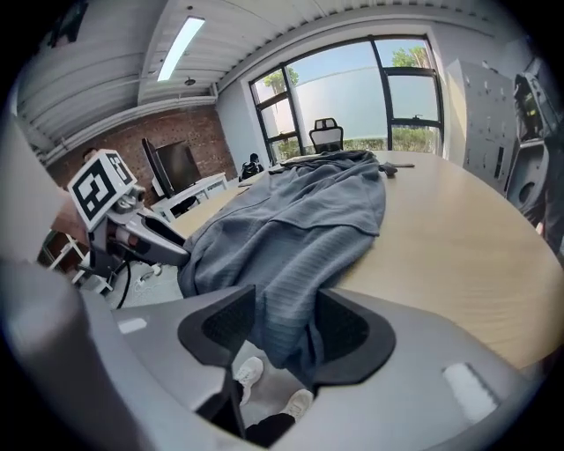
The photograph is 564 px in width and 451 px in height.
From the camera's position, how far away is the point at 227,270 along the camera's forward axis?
0.13m

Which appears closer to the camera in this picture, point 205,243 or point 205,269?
point 205,269

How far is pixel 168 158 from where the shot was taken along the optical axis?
93.6cm

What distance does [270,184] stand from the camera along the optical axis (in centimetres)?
35.0

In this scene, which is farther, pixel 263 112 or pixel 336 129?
pixel 263 112

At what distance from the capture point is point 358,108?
5.364 ft

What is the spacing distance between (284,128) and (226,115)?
1.56 metres

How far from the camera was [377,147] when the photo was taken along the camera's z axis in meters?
1.85

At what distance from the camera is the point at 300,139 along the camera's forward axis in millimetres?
2449

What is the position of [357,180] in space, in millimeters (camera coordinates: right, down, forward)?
(137, -82, 232)

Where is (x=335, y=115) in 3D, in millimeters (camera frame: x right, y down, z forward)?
(876, -1901, 1904)

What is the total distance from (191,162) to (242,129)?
86.41 inches

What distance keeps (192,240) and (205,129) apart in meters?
3.82

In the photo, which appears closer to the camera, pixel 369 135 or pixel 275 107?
pixel 369 135

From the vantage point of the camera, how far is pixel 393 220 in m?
0.15

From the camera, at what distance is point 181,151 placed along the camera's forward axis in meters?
1.03

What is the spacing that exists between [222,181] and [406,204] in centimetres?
166.7
